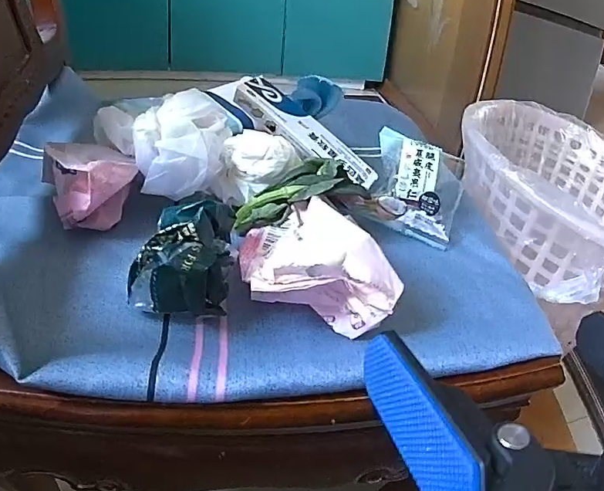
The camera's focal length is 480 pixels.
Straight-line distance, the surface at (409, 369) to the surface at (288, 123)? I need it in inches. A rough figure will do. That's roughly 12 inches.
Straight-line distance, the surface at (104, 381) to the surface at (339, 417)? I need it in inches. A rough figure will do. That's roughly 5 inches.
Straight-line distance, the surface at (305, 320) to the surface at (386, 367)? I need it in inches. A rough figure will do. That's roughly 7 inches.
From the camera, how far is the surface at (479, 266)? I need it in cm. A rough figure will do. It's roughly 35 centimeters from the lens.
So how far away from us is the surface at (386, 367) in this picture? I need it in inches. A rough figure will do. The surface at (386, 367) sits about 4 inches away.
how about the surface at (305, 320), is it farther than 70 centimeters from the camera no
